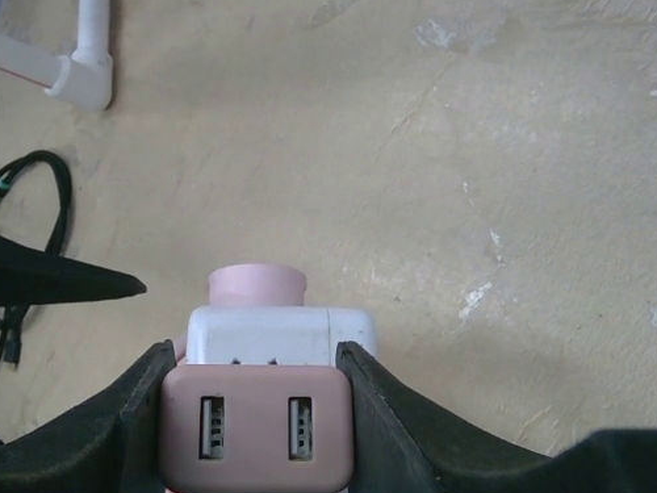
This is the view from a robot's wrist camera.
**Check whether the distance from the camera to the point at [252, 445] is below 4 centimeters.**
No.

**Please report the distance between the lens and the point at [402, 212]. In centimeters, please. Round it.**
Looks like 28 centimeters.

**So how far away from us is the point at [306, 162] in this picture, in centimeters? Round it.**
32 centimeters from the camera.

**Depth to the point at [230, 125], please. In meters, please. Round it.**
Depth: 0.37 meters.

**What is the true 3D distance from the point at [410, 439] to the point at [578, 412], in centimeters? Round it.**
Close to 17 centimeters.

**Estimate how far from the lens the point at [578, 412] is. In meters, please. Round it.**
Its depth is about 0.22 meters.

